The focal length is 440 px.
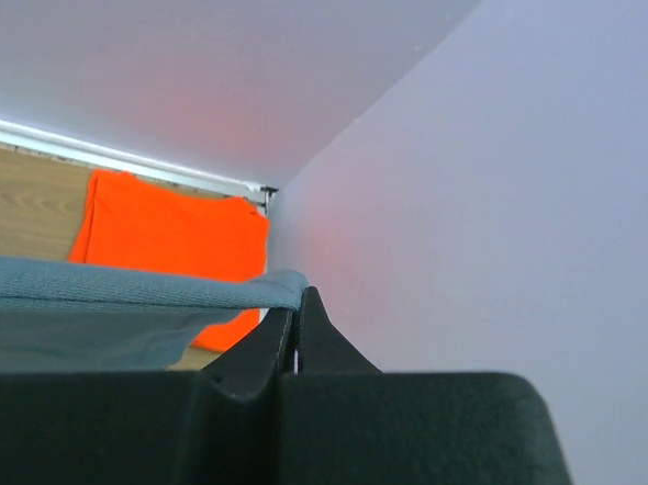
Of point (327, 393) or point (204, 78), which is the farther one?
point (204, 78)

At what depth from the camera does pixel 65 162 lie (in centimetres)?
53.7

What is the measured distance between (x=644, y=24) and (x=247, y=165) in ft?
1.58

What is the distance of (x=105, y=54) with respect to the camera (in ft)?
1.43

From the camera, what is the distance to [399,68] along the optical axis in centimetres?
47.7

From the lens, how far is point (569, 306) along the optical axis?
0.30m

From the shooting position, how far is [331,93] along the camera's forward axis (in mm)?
510

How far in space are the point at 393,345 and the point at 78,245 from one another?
0.38 m

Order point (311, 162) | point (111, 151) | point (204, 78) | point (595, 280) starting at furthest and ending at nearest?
point (311, 162) > point (111, 151) > point (204, 78) > point (595, 280)

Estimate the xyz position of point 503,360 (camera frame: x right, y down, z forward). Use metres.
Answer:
(0.137, 0.090, 0.334)

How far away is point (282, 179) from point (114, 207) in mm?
251

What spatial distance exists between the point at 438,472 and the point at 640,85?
35.9 cm

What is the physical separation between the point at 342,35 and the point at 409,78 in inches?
3.84

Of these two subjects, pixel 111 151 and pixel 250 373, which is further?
pixel 111 151

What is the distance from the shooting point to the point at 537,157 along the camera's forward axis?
0.35 m

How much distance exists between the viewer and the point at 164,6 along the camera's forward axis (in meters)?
0.39

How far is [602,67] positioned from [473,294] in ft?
0.64

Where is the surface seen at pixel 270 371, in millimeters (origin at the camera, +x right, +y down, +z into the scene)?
(-10, 24, 79)

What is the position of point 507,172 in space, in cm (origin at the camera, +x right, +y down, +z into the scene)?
(15.5, -5.9, 36.7)

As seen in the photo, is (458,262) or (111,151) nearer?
(458,262)

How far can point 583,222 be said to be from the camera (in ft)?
1.01

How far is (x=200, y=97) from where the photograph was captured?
1.647ft

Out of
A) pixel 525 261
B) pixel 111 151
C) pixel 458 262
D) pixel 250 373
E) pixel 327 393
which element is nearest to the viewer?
pixel 327 393
